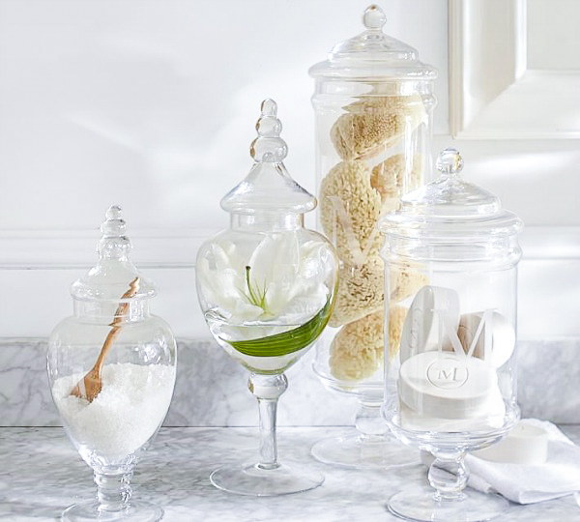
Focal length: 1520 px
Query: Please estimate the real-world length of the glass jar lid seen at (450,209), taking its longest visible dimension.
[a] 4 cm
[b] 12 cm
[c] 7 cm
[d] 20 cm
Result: b
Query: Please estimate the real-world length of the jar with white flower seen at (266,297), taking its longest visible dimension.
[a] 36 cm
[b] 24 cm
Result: a
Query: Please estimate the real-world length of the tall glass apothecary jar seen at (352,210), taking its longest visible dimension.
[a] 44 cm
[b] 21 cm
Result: a
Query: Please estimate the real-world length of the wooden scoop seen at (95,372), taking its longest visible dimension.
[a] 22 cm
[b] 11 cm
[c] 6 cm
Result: b
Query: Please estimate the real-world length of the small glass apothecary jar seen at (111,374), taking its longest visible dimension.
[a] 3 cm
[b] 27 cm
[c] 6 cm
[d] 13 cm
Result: b
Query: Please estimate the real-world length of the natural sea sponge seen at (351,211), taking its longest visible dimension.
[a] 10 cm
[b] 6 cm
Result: a
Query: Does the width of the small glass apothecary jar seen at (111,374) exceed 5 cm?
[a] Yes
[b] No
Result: a
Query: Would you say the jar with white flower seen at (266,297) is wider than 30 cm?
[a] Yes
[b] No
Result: b
